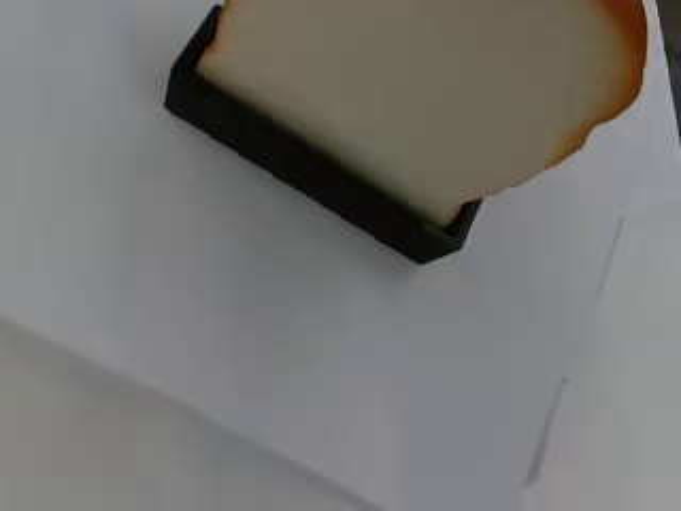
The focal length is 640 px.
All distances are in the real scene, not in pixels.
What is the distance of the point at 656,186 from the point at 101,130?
10.50 inches

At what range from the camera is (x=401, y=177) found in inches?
8.93

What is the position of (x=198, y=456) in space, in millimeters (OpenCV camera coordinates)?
(-47, 65, 210)

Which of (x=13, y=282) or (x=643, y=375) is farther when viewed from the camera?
(x=643, y=375)

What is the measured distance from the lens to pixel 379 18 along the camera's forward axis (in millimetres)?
176

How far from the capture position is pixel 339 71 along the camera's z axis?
0.20 m

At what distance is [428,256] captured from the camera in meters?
0.25

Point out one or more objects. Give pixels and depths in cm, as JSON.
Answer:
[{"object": "bread", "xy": [426, 86], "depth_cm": 19.0}]

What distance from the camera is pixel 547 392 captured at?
271 mm

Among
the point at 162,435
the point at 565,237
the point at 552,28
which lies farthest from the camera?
the point at 565,237

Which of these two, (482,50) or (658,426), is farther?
(658,426)

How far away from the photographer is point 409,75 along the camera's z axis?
0.19 metres

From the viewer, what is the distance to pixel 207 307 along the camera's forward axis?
0.22 metres

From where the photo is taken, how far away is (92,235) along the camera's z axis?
0.694 ft

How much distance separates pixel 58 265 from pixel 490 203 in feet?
0.56

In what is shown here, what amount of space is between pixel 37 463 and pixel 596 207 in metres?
0.25

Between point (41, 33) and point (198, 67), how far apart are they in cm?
5.7

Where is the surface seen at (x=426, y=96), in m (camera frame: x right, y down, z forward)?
(0.025, -0.048, 0.194)
